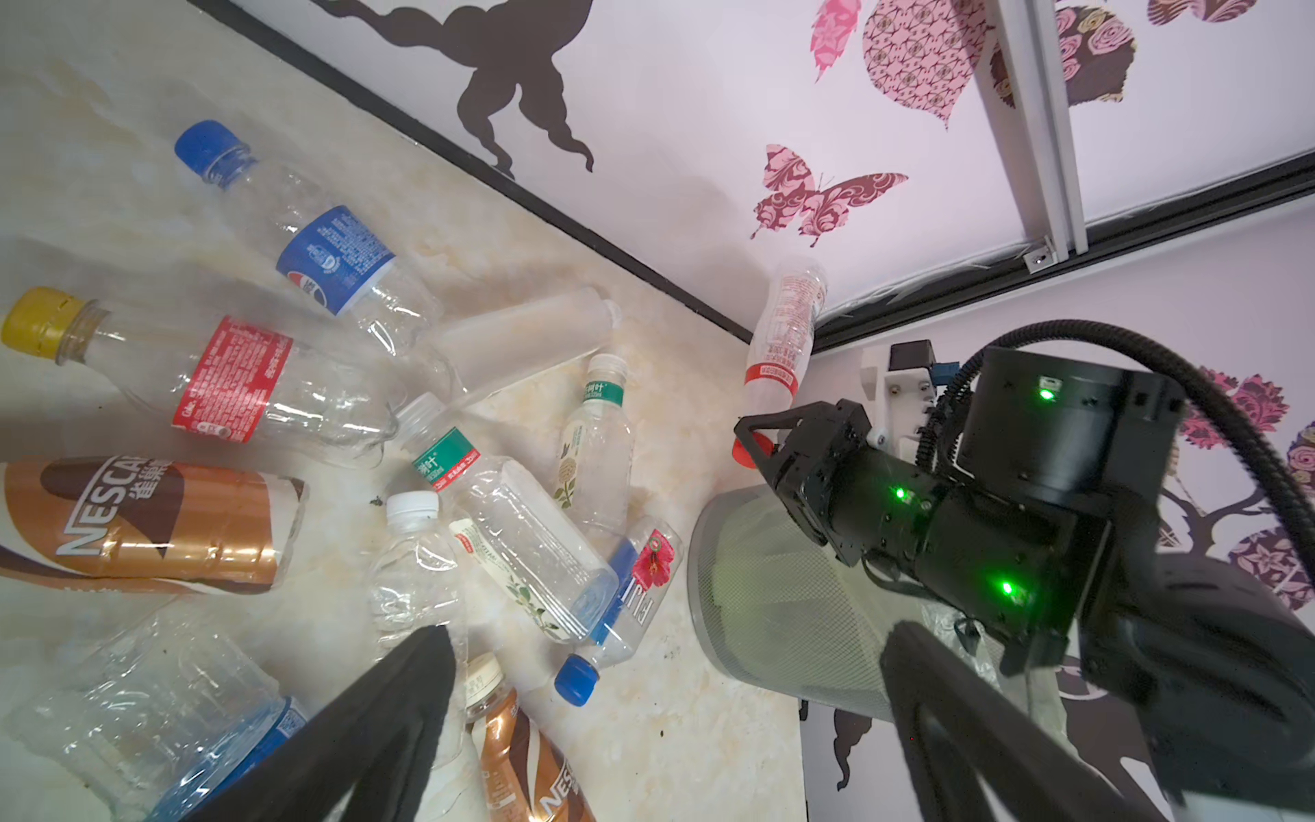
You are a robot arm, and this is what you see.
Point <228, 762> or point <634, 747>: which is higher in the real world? point <228, 762>
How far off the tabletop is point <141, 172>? approximately 0.0 inches
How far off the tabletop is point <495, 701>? approximately 1.3 inches
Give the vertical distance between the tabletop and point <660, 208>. approximately 2.2 inches
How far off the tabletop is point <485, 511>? approximately 2.1 inches
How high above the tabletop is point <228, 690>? approximately 2.0 inches
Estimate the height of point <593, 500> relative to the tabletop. approximately 2.0 inches
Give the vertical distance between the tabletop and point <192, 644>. approximately 2.0 inches
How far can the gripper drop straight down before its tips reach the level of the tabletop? approximately 11.8 inches
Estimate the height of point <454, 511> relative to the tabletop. approximately 1.4 inches
